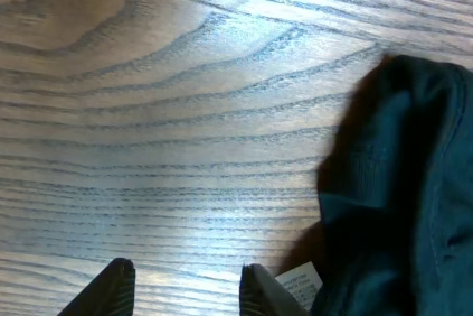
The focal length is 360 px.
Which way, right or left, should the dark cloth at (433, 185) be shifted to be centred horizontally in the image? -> Left
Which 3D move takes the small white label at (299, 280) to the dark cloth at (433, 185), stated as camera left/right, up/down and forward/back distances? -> Right: 48 mm; up: 52 mm; back: 31 mm
